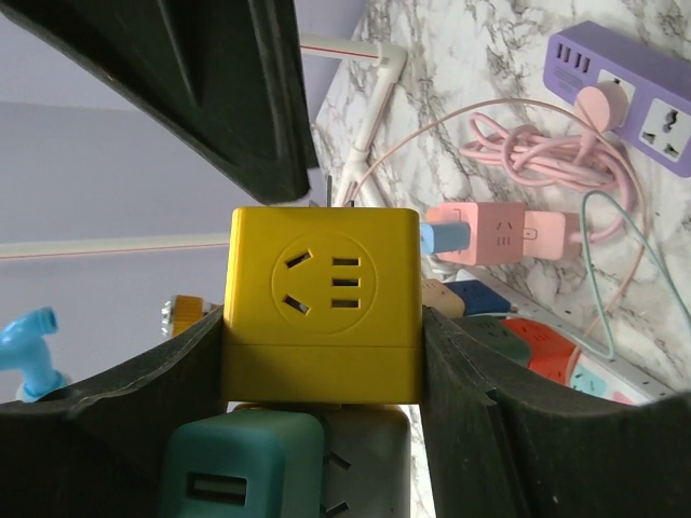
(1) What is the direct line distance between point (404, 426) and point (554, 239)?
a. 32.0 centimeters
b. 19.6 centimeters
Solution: a
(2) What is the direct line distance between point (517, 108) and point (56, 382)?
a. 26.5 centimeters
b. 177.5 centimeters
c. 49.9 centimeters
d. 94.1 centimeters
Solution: c
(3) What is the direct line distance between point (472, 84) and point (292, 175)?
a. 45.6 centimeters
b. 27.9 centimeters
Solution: a
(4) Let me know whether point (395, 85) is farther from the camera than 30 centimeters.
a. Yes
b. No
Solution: a
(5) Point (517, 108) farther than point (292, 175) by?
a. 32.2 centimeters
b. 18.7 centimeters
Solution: a
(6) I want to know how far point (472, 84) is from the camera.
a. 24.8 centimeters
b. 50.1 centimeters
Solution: b
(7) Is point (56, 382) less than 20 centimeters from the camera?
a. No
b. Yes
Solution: a
